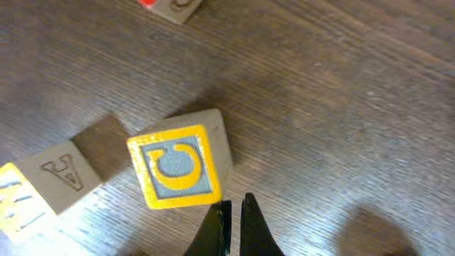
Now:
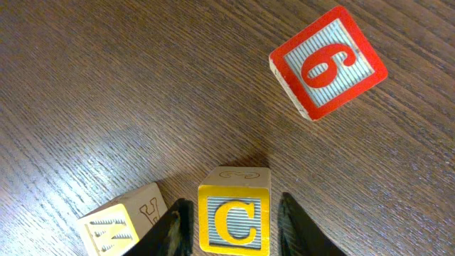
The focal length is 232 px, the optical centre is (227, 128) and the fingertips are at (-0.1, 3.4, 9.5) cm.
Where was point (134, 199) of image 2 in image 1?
[32, 157]
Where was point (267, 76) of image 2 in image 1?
out of view
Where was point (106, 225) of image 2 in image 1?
[3, 190]
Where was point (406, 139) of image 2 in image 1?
[294, 23]
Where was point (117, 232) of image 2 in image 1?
[16, 194]
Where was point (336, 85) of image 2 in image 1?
out of view
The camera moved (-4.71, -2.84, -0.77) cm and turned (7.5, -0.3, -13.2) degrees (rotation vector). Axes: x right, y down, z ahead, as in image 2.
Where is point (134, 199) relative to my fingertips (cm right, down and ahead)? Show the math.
In image 1: (32, 157)
Lens distortion: small
Without the rotation = (32, 157) rotated by (-7.5, 0.3, 13.2) degrees = (27, 142)
Shift in x = 27 − 134 = -107 px
Pixels from centre = 27 − 227 = -200 px
Depth = (focal length × move right − pixels from centre × move ahead) ÷ shift = (232 × (-4.71) − (-200) × (-0.77)) ÷ (-107) = (-1092.72 − 154) ÷ (-107) = -1246.72 ÷ (-107) = 11.7 cm
Right of the camera = (x − centre x) × depth ÷ focal length = (134 − 227) × 11.7 ÷ 232 = -4.7 cm
Down from the camera = (y − centre y) × depth ÷ focal length = (199 − 128) × 11.7 ÷ 232 = 3.6 cm
From the fingertips = (right, down, depth) − fingertips = (-4.7, 3.6, 11.7) − (-0.1, 3.4, 9.5) = (-4.6, 0.2, 2.2) cm
Is that point where the fingertips would close? no
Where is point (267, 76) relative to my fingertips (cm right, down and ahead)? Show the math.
In image 1: out of view, so can't triangulate
Depth ≈ 11.6 cm
Right of the camera = (x − centre x) × depth ÷ focal length = (267 − 227) × 11.6 ÷ 232 = 2.0 cm
Down from the camera = (y − centre y) × depth ÷ focal length = (76 − 128) × 11.6 ÷ 232 = -2.6 cm
From the fingertips = (right, down, depth) − fingertips = (2.0, -2.6, 11.6) − (-0.1, 3.4, 9.5) = (2.1, -6.0, 2.1) cm
Is that point where the fingertips would close? no
